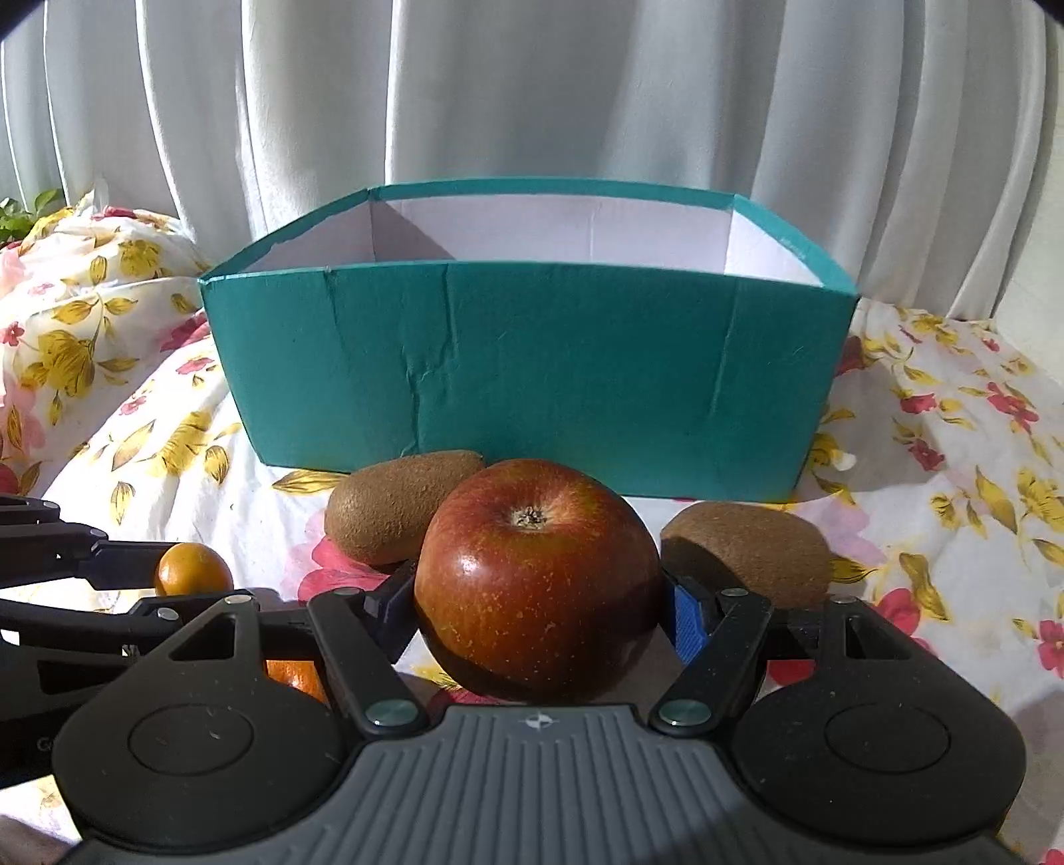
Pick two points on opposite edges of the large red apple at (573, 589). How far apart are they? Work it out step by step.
Actual size ≈ 5.6 cm
Opposite edges: (419, 558), (658, 606)
Size in the image = sqrt((658 - 419)^2 + (606 - 558)^2) = 244 px
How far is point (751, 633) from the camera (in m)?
0.074
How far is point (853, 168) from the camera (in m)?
0.351
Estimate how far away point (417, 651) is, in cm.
16.3
